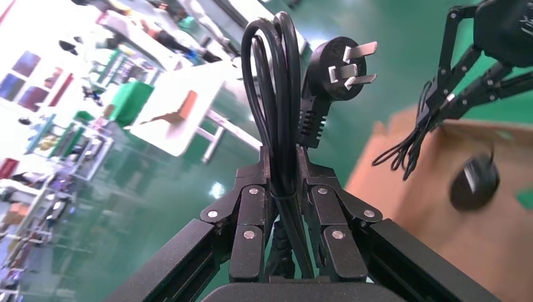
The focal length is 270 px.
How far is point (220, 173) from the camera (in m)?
2.254
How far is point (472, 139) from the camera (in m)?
0.450
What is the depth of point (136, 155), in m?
3.754
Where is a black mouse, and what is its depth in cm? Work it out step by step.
Location: (476, 182)
Endpoints: (460, 210), (492, 158)
Span in the image = √((492 − 460)² + (210 − 158)²) = 61 px
True span ≈ 9.6 cm
Distance = focal length × true span ÷ span in the image = 270 × 9.6 ÷ 61 = 42.5 cm
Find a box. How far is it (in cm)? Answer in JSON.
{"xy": [482, 239], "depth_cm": 39.7}
